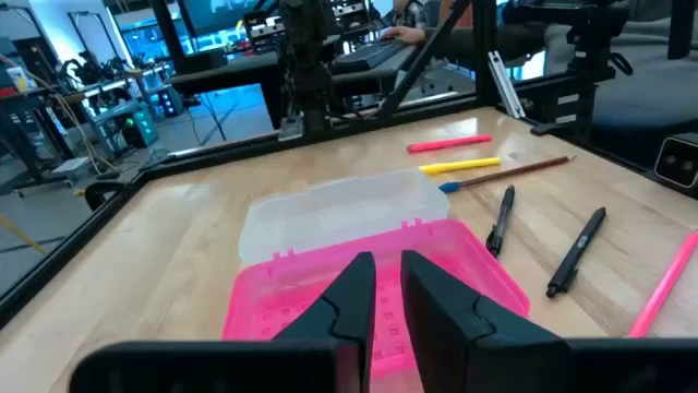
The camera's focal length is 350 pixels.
1. If the items were listed from top to bottom as they appear in the image, would the pink pen located at <646, 318> come after the yellow pen located at <437, 168>?
Yes.
2. If x runs from the photo's left edge rightward, is the pink pen located at <646, 318>'s x minus the yellow pen located at <437, 168>'s x negative?
No.
3. Looking from the camera, should the label 'the yellow pen located at <437, 168> is on the left of the pink pen located at <646, 318>' be rejected?
No.
4. In the camera view, which side of the black pen located at <558, 285>, right or left, faces toward the gripper?
Left.
5. Suppose a sound pulse were emitted from the camera. Which would it hit sooner, the pink pen located at <646, 318> or the yellow pen located at <437, 168>?
The pink pen.
